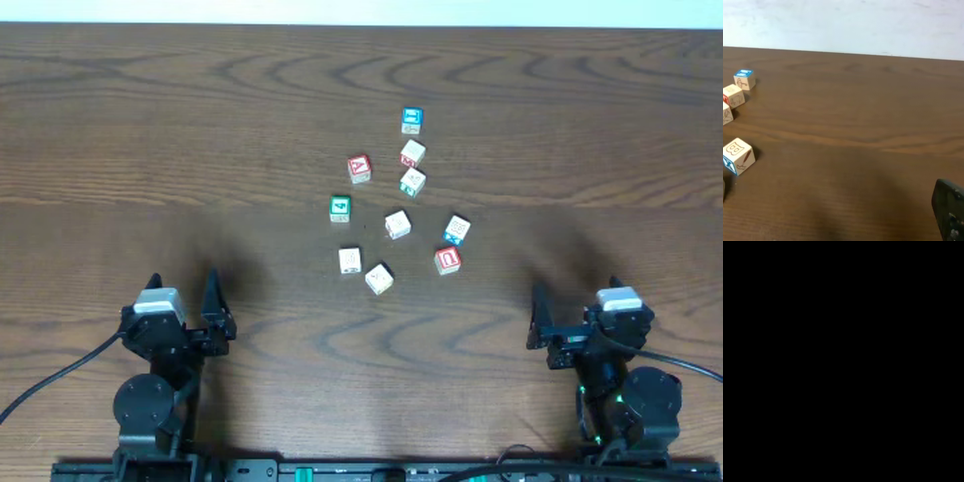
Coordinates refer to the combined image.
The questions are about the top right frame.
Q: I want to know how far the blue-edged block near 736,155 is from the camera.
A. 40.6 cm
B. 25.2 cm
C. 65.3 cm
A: B.
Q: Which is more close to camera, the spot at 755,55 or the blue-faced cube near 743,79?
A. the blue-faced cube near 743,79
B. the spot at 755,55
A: A.
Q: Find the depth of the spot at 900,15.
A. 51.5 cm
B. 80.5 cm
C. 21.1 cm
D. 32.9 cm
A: A.
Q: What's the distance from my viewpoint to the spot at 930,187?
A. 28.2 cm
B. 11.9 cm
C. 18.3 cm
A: A.
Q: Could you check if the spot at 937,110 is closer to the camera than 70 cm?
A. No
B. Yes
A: B.
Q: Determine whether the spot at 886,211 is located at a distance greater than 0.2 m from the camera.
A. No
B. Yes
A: B.
